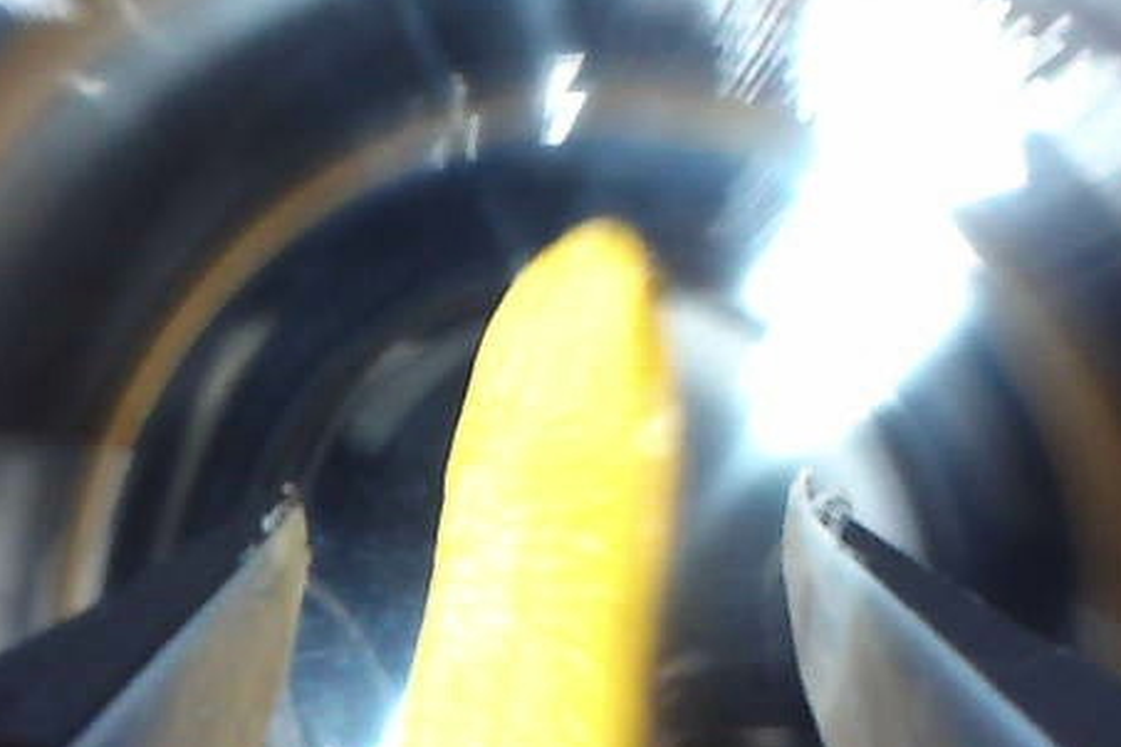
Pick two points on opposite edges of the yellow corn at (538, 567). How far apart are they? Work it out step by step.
Real span ≈ 3.6 cm
Opposite edges: (435, 550), (665, 588)
Apparent span = √((665 - 435)² + (588 - 550)²) = 233 px
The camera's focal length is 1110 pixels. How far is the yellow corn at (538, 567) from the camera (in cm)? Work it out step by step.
Depth = focal length × real span / apparent span = 1110 × 3.6 / 233 = 17.2 cm
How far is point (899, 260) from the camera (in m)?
0.195
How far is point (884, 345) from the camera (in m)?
0.199
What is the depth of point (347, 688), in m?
0.206
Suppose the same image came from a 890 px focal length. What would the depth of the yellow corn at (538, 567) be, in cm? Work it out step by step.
Depth = focal length × real span / apparent span = 890 × 3.6 / 233 = 13.8 cm
